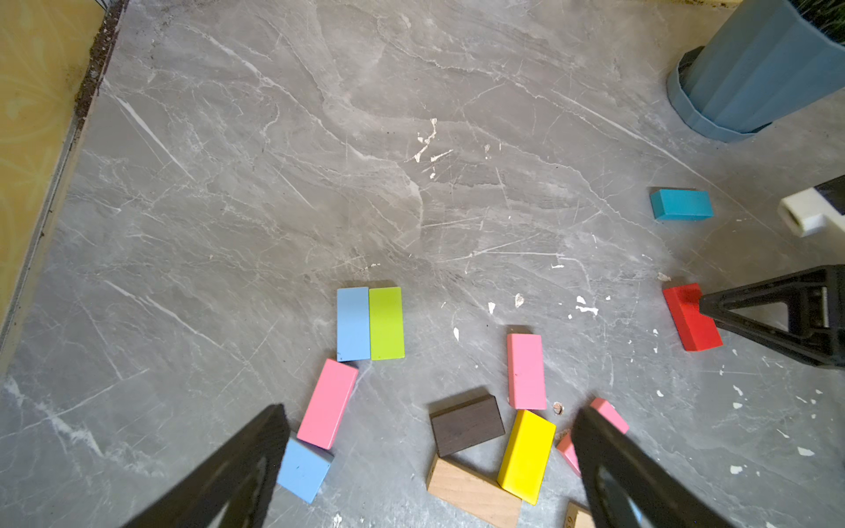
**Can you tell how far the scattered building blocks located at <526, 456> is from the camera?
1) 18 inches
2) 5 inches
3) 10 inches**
3

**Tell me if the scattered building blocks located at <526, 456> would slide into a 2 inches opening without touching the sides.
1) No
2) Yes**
2

